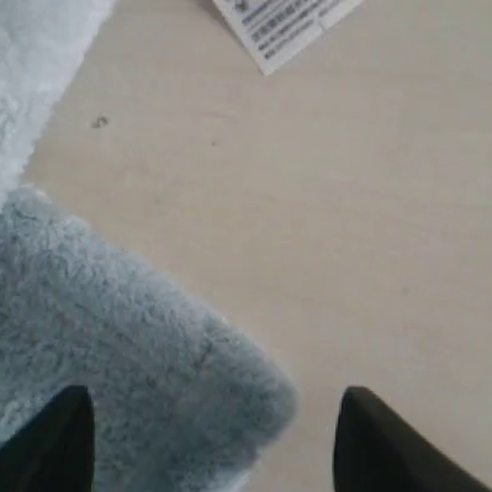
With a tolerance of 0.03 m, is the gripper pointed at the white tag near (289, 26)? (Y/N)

N.

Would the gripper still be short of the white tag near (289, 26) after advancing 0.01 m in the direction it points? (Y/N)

Y.

